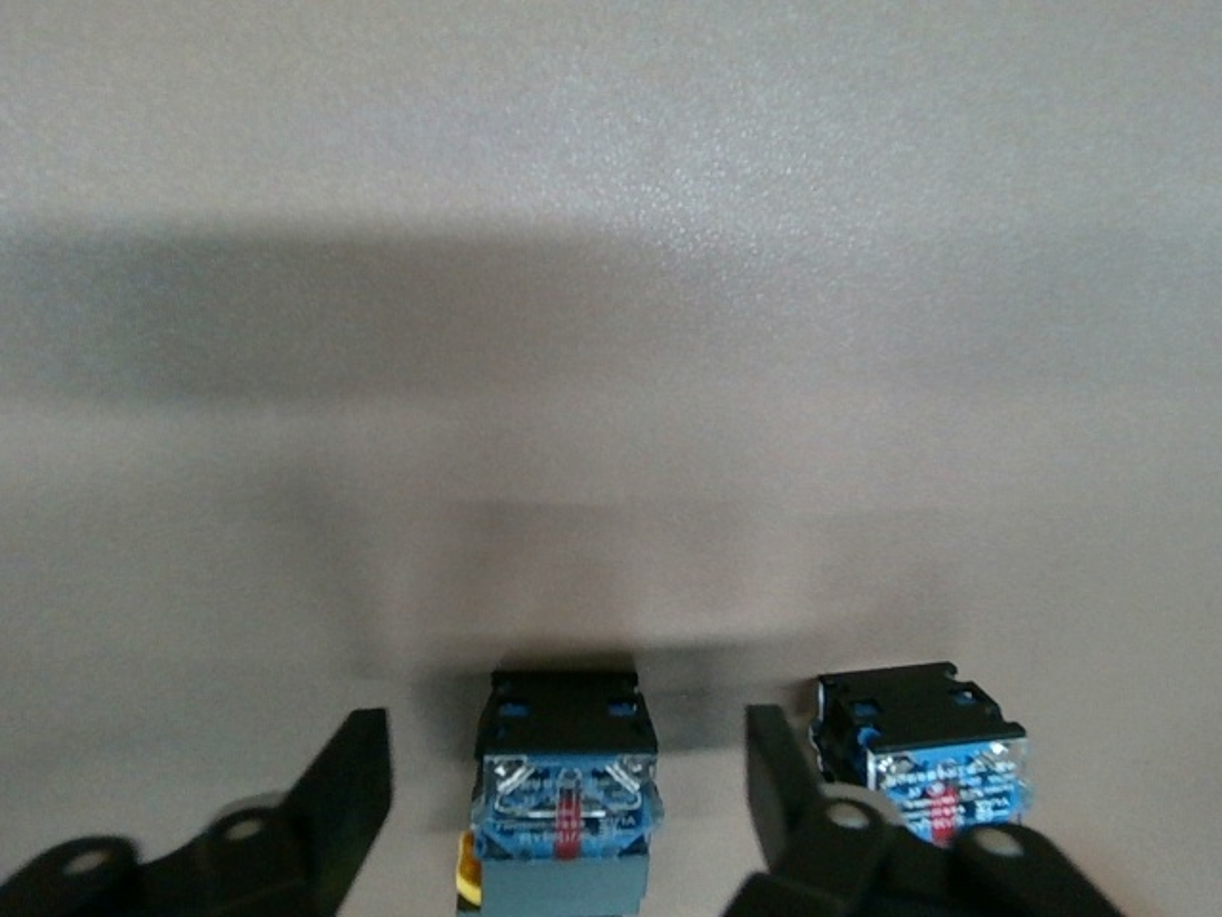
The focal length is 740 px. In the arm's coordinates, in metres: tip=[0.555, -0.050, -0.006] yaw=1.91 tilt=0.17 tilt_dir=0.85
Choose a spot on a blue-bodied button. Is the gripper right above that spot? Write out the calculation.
Blue-bodied button: pixel (566, 795)
Where the gripper would land: (566, 730)
Error right in the picture ≈ -0.001 m
Error up in the picture ≈ 0.004 m
Picture right, in the arm's axes = (cos(yaw), sin(yaw)) = (cos(1.91), sin(1.91)) = (-0.333, 0.943)
Picture up, in the arm's axes = (-sin(yaw), cos(yaw)) = (-0.943, -0.333)
Move = error right · picture right + error up · picture up = -0.001 · (-0.333, 0.943) + 0.004 · (-0.943, -0.333) = (-0.003, -0.002) m
Goal = tip + move = (0.555, -0.050) + (-0.003, -0.002) = (0.552, -0.052) m
Length of the move = √((-0.003)² + (-0.002)²) = 0.004 m
Lined up (within 0.02 m)? 0.004 < 0.02, so yes
